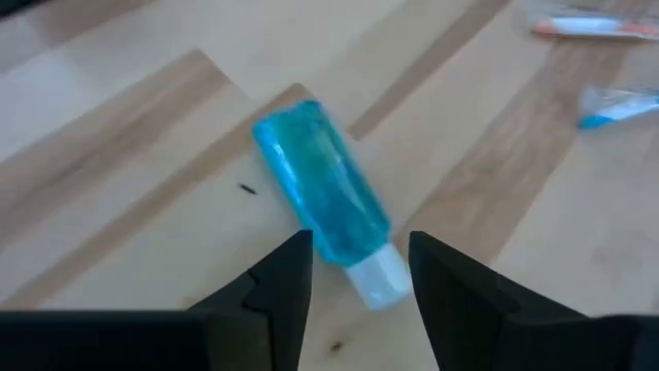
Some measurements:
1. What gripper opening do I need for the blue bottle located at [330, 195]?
33mm
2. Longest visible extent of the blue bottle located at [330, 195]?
94mm
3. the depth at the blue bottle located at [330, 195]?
135mm
